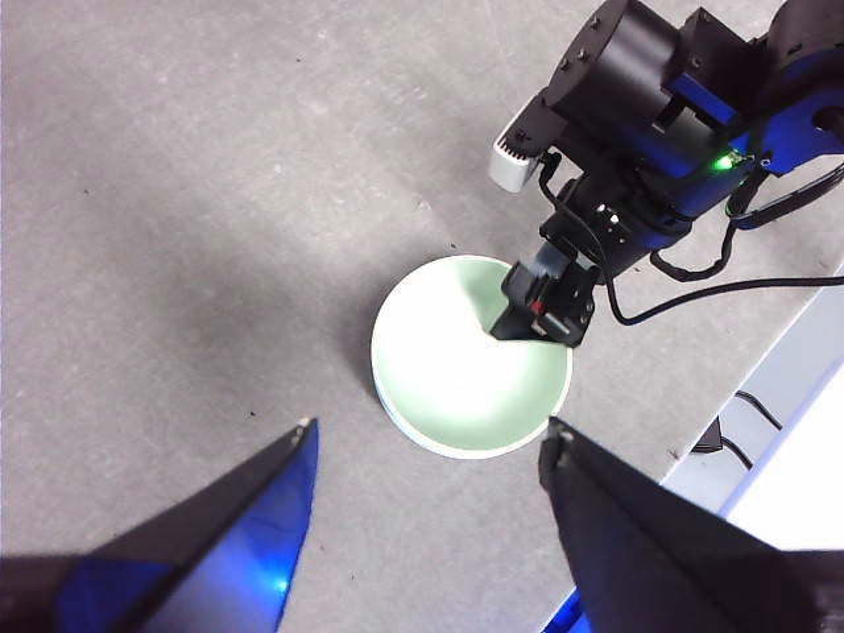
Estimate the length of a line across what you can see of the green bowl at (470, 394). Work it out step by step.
Real span ≈ 14.9 cm
Edge pixels: (403, 278), (524, 443)
Apparent span = √((524 - 403)² + (443 - 278)²) = 205 px
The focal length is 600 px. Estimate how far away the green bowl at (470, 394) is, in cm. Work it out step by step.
Distance from the camera = focal length · real span / apparent span = 600 · 14.9 / 205 = 43.6 cm
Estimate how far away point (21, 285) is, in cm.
46.8
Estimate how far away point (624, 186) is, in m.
0.324
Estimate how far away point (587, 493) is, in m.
0.103
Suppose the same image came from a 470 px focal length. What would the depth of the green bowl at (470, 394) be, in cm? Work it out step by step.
Distance from the camera = focal length · real span / apparent span = 470 · 14.9 / 205 = 34.2 cm
